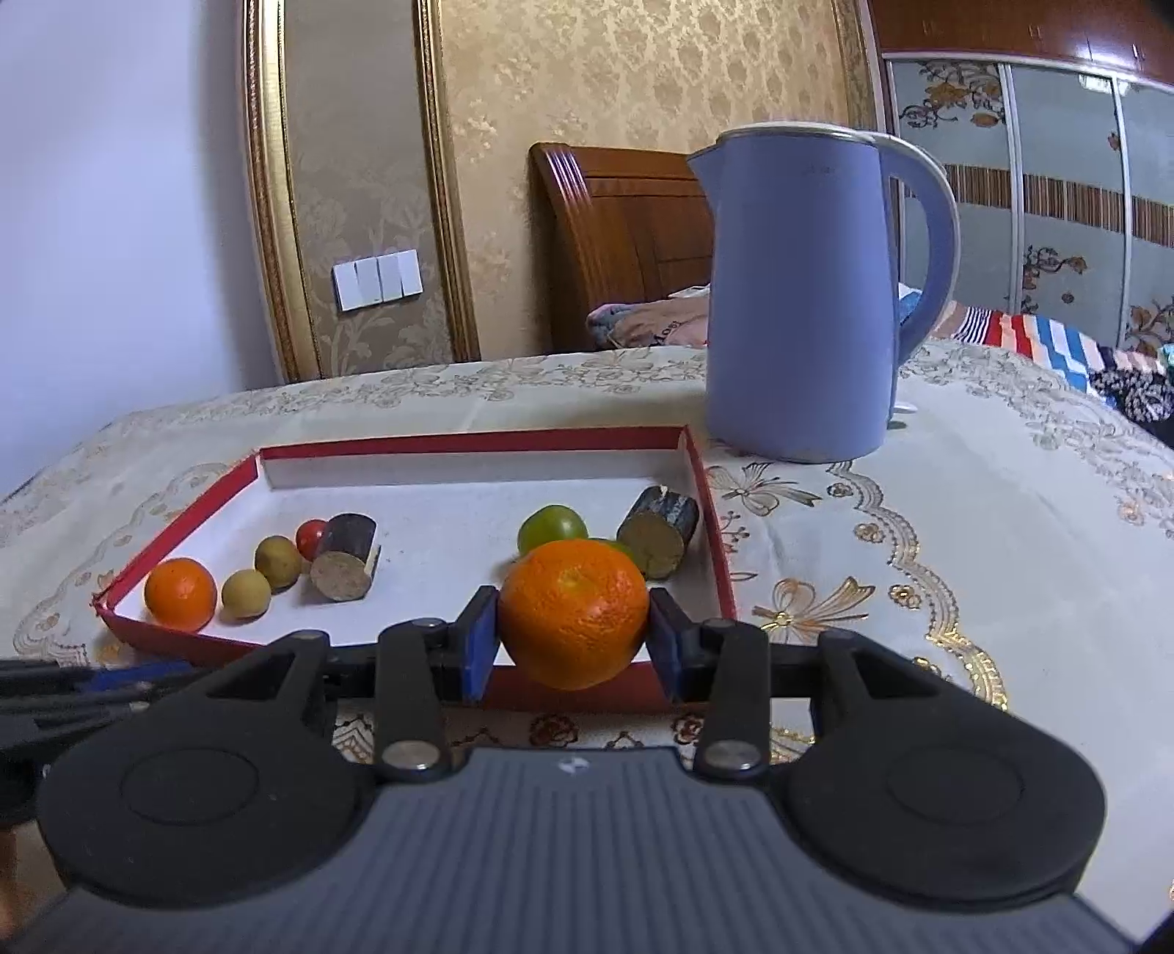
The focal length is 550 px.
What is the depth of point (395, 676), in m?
0.076
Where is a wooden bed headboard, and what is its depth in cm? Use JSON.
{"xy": [633, 223], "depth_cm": 127.5}
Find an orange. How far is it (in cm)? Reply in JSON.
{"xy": [572, 607], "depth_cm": 12.4}
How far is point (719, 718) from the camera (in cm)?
6.5
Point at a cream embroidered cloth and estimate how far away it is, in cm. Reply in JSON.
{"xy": [1000, 544], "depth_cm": 24.2}
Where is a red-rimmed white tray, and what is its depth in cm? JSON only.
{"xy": [450, 501], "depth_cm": 34.4}
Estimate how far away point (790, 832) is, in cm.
4.3
